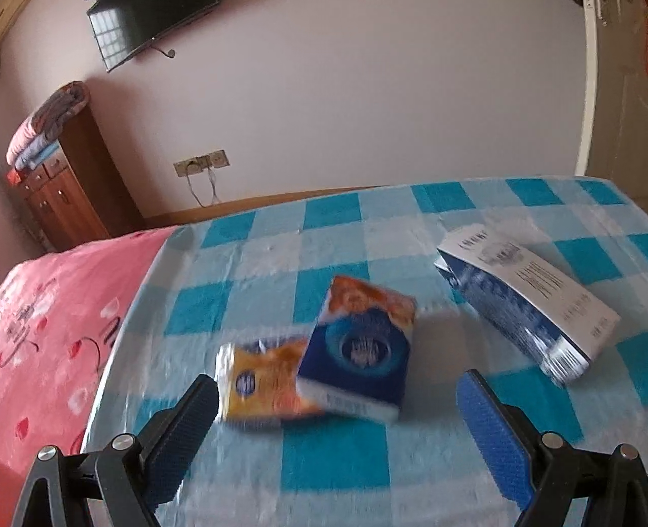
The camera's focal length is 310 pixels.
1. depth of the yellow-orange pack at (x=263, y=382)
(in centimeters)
Maybe 16.4 cm.
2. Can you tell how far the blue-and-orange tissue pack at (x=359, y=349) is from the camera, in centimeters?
Roughly 14.7 cm.
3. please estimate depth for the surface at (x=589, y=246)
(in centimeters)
20.5 cm or so.
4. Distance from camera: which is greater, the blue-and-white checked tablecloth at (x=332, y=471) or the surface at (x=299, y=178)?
Farther: the surface at (x=299, y=178)
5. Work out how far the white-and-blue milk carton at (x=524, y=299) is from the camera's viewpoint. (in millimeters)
The white-and-blue milk carton at (x=524, y=299) sits about 145 mm away.
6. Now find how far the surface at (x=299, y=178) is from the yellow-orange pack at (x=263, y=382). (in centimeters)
I'd say 136.6 cm.
